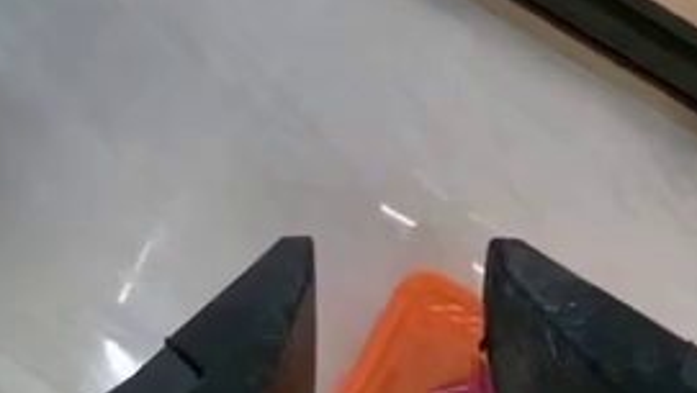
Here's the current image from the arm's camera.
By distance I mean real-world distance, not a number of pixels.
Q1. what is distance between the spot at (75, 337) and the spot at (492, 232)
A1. ~14.6 cm

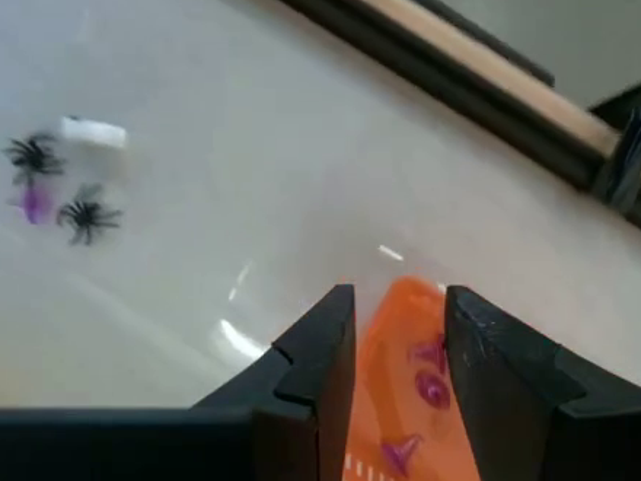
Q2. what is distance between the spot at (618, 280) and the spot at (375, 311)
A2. ~14.6 cm

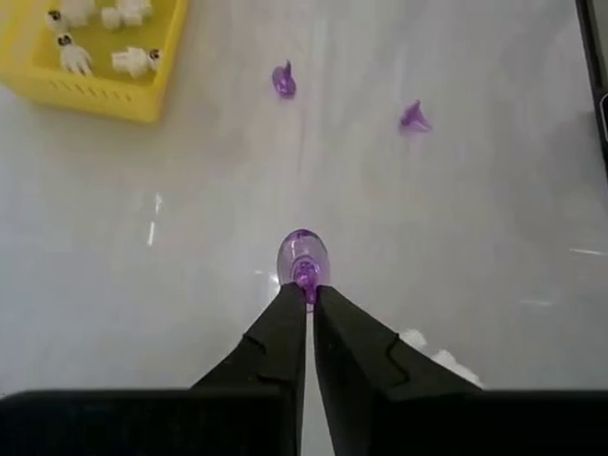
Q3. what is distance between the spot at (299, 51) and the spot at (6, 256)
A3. ~24.0 cm

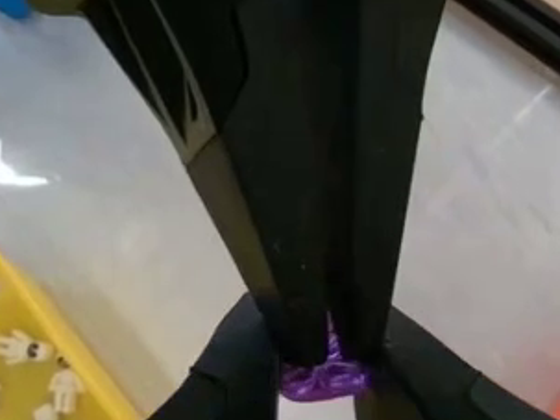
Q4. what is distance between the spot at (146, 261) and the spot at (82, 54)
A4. ~14.9 cm

